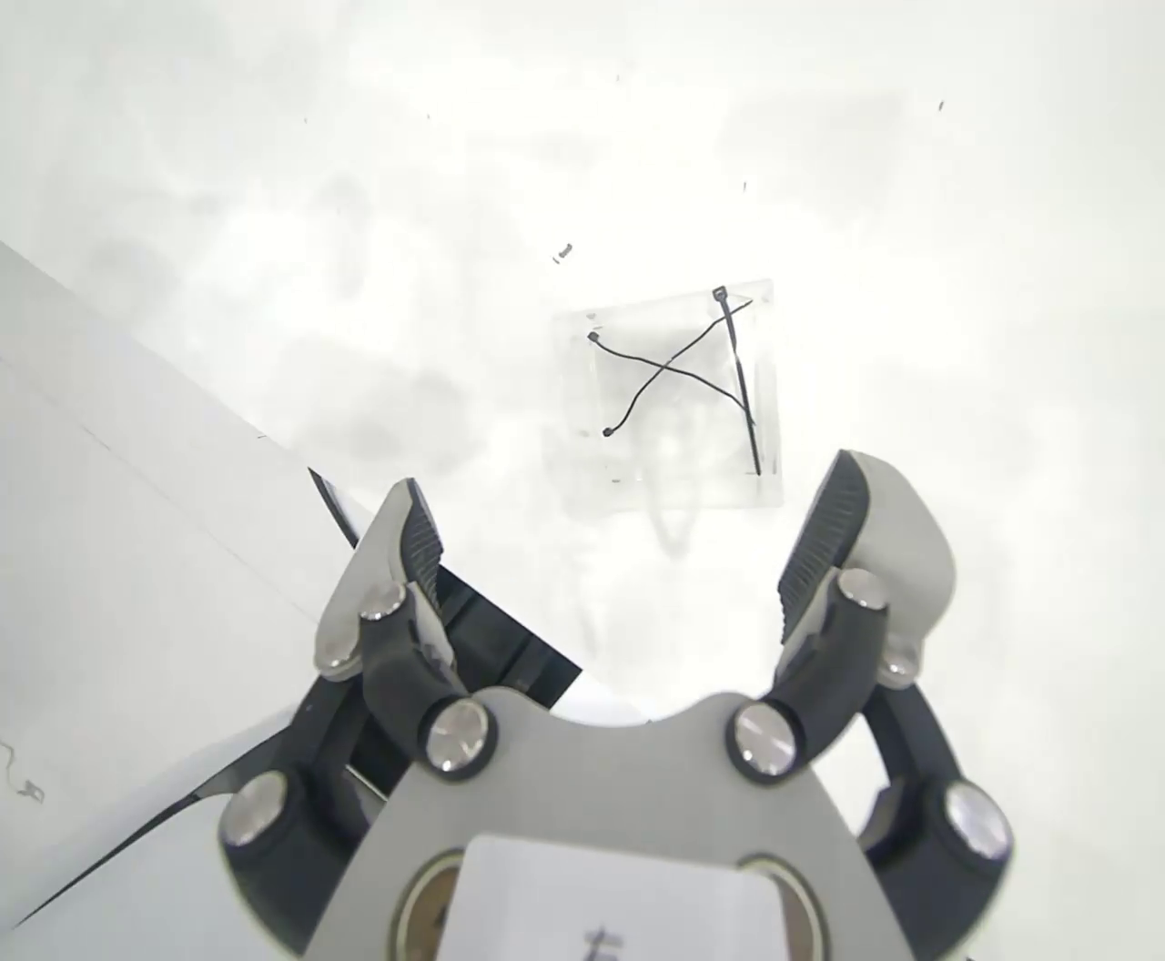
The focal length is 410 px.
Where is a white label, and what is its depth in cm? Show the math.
Location: (523, 899)
Opposite edges: (453, 898), (779, 898)
Size in pixels = 779 − 453 = 326 px
Real size ≈ 3.6 cm
Distance from the camera = focal length × real size / size in pixels = 410 × 3.6 / 326 = 4.5 cm
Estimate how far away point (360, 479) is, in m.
0.28
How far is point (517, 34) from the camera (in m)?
0.19
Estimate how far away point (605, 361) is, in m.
0.22
